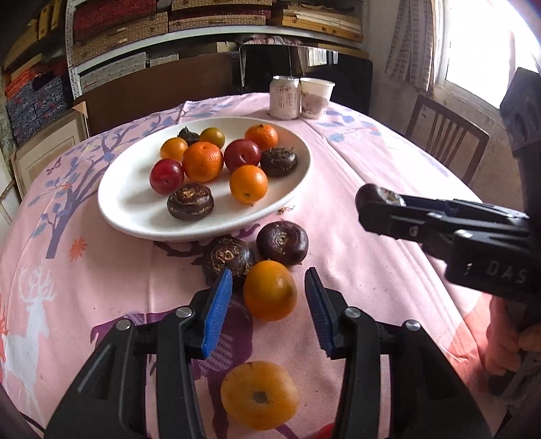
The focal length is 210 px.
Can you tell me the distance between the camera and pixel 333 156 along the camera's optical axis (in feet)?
0.936

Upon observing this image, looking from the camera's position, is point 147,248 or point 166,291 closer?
point 166,291

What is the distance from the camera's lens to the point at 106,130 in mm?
768

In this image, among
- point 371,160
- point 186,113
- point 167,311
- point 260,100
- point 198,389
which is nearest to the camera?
point 198,389

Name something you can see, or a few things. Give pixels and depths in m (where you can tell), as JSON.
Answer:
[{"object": "white oval plate", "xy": [122, 202], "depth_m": 0.189}, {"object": "drink can", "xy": [284, 97], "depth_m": 0.356}, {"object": "paper cup", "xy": [316, 97], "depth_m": 0.359}, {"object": "yellow-orange fruit", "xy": [259, 394], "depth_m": 0.077}, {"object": "wooden chair", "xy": [446, 135]}]

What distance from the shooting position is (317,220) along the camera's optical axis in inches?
7.91

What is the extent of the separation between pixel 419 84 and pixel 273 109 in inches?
45.35

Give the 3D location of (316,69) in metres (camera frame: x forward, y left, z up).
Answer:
(0.970, -0.294, 0.911)

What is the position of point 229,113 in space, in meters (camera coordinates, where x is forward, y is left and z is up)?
(0.412, 0.085, 0.242)

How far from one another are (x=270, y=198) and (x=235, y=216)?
3.9 cm

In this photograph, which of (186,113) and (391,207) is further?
(186,113)

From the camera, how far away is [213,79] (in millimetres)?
881

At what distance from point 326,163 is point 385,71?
1.413 meters

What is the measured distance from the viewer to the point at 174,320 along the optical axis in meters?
0.070

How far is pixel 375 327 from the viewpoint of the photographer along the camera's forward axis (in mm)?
65

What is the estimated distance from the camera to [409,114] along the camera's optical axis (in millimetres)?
1022

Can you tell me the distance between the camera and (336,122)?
38.2 cm

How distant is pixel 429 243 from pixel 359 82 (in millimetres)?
1518
